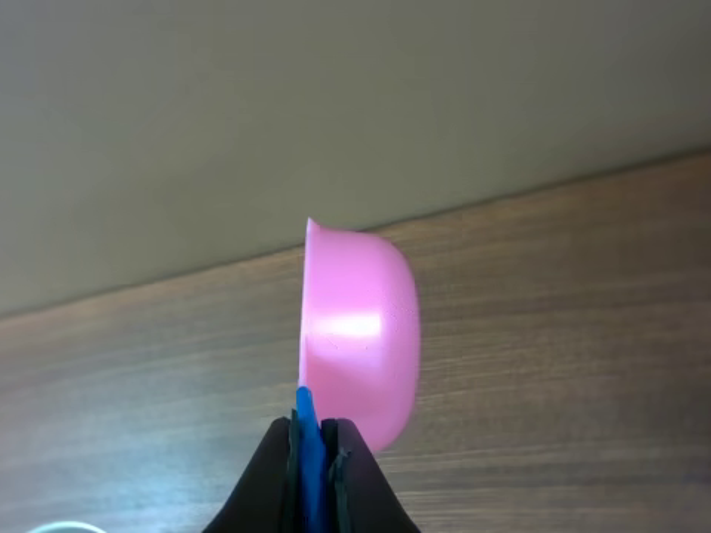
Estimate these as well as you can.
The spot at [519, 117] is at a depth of 37.3 centimeters.
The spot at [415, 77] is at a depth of 33.4 centimeters.
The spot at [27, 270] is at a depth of 48.2 centimeters.
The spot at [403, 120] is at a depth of 36.4 centimeters.
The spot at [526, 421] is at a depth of 35.2 centimeters.
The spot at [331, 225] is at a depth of 46.4 centimeters.
